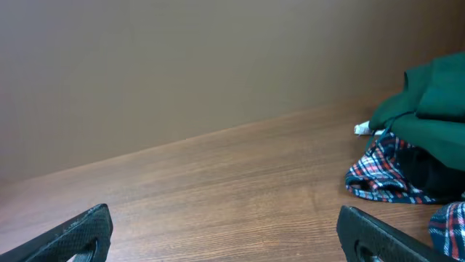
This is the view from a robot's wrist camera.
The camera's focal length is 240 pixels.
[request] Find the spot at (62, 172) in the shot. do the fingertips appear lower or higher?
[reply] lower
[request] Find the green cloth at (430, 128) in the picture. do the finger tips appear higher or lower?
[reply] lower
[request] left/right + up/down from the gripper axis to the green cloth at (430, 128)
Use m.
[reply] right: 0.227 metres, down: 0.037 metres
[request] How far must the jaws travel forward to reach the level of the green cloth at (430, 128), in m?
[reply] 0.173 metres
